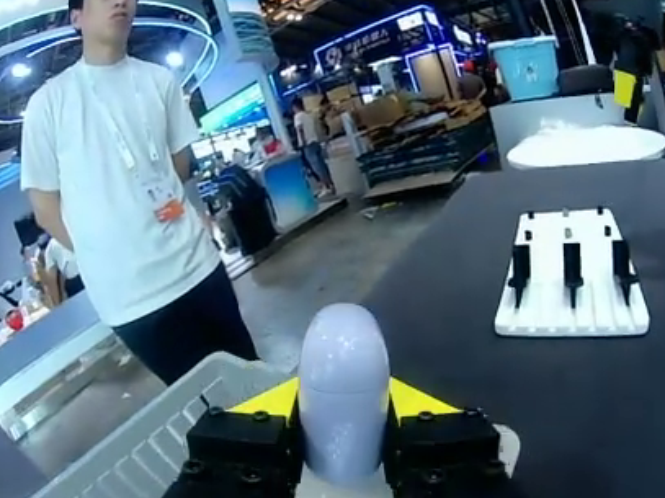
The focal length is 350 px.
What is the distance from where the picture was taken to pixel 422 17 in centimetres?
458.6

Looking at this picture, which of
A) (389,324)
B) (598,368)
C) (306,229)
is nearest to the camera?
(598,368)

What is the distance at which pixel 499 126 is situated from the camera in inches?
55.02

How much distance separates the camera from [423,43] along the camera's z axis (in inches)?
187.22

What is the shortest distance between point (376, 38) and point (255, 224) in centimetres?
424.4

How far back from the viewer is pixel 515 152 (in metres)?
1.107

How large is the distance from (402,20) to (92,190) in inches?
231.11

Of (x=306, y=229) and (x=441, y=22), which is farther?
(x=441, y=22)

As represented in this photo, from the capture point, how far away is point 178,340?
68.2 cm

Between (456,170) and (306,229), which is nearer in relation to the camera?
(456,170)

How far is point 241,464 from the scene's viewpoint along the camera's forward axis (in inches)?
2.62

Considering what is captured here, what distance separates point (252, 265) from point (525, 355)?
2991mm

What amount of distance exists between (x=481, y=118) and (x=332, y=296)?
239.2cm

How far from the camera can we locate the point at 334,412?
0.081 metres

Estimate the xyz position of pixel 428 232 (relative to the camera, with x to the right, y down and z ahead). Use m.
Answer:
(0.167, -0.028, 0.581)

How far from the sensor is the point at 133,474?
7.37 inches

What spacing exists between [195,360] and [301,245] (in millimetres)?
2534

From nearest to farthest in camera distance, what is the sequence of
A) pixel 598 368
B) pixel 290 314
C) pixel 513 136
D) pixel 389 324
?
1. pixel 598 368
2. pixel 389 324
3. pixel 513 136
4. pixel 290 314

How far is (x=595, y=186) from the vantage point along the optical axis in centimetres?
52.4

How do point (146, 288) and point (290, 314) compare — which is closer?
point (146, 288)

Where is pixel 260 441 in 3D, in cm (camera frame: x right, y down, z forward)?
(-1.7, 4.4, 6.9)

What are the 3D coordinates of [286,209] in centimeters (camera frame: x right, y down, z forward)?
(-46.8, -40.0, 348.5)

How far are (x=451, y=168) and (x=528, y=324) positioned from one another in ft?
9.590
